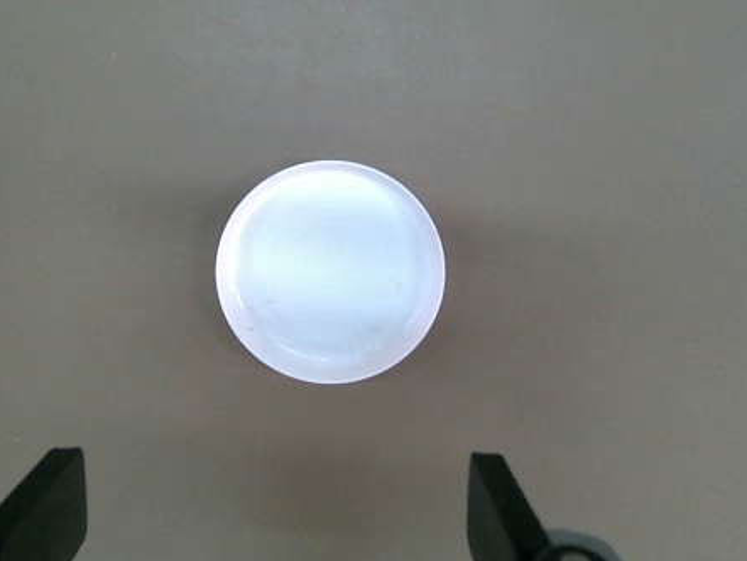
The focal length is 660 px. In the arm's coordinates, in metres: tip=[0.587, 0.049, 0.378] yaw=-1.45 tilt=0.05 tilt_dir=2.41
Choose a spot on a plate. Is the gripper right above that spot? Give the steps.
Plate: pixel (330, 257)
Where the gripper would land: (323, 236)
Gap right in the image ~ 0.006 m
Gap up in the image ~ -0.018 m
Image right, in the arm's axes = (cos(yaw), sin(yaw)) = (cos(-1.45), sin(-1.45)) = (0.121, -0.993)
Image up, in the arm's axes = (-sin(yaw), cos(yaw)) = (0.993, 0.121)
Move = gap right * image right + gap up * image up = 0.006 * (0.121, -0.993) + (-0.018) * (0.993, 0.121) = (-0.017, -0.008) m
Goal = tip + move = (0.587, 0.049) + (-0.017, -0.008) = (0.570, 0.041) m
Distance to move = sqrt((-0.017)**2 + (-0.008)**2) = 0.019 m
Lined up (within 0.02 m)? 0.019 < 0.02, so yes
